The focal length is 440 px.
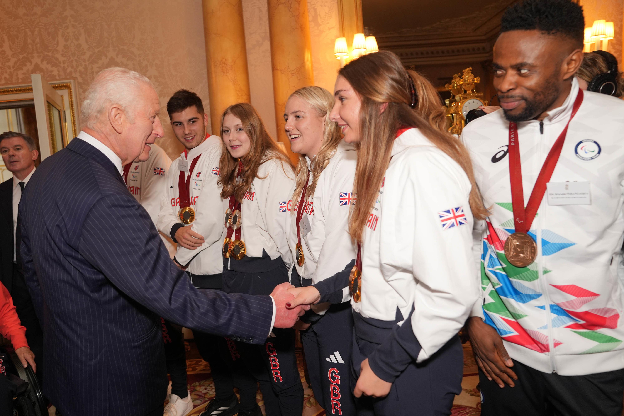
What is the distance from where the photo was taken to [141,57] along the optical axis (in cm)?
491

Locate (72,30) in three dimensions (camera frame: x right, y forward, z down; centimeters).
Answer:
(-271, 492, -200)

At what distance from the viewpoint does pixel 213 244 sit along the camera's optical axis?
2.81m

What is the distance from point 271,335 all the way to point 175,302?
0.89 m

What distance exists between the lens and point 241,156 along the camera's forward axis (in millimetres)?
2723

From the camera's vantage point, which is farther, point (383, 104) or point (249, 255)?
point (249, 255)

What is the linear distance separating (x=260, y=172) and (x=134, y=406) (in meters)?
1.46

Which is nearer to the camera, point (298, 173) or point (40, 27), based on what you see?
point (298, 173)

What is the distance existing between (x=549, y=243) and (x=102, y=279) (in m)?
1.41

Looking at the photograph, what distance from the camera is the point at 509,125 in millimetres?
1504

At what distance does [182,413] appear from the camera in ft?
9.56

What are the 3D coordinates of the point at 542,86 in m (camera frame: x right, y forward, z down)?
(0.71, 1.34, -0.37)

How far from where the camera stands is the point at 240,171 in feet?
8.99

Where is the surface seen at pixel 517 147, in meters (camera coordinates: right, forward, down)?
(0.68, 1.45, -0.20)

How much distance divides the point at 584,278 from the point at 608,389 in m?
0.35

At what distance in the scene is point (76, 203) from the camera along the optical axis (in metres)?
1.34

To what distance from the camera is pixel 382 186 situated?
130 centimetres

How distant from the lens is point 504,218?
144 centimetres

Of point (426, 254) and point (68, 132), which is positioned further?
point (68, 132)

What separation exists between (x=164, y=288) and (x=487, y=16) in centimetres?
447

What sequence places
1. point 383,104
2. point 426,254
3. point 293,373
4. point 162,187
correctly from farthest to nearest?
point 162,187, point 293,373, point 383,104, point 426,254

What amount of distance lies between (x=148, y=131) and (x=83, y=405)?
948 mm

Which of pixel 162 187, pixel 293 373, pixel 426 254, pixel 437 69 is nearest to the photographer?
pixel 426 254
